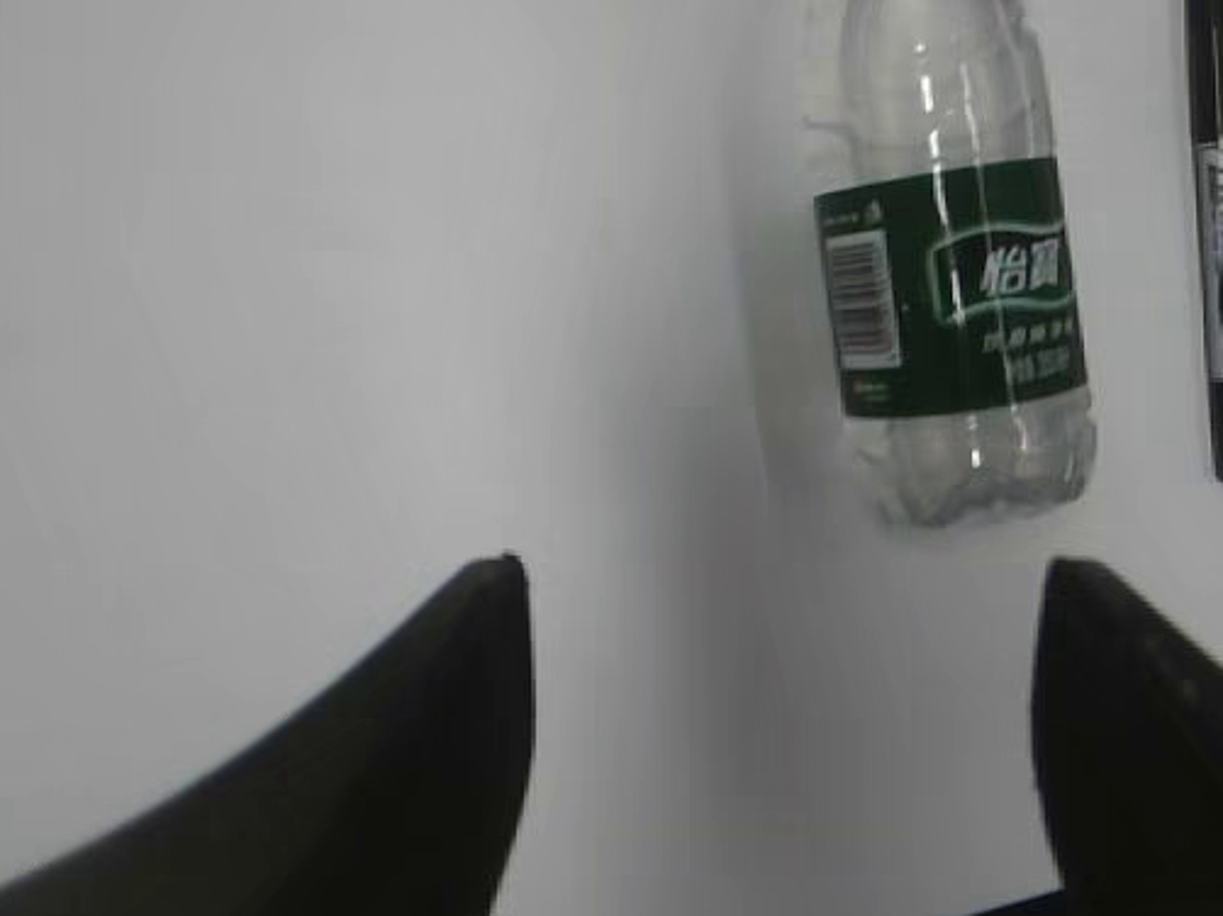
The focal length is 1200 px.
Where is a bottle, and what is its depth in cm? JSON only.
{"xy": [931, 166], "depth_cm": 26.2}
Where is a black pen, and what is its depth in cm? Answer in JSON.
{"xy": [1219, 93], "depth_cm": 31.4}
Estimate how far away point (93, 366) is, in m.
0.297
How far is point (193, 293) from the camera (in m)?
0.299
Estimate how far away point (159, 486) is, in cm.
29.9
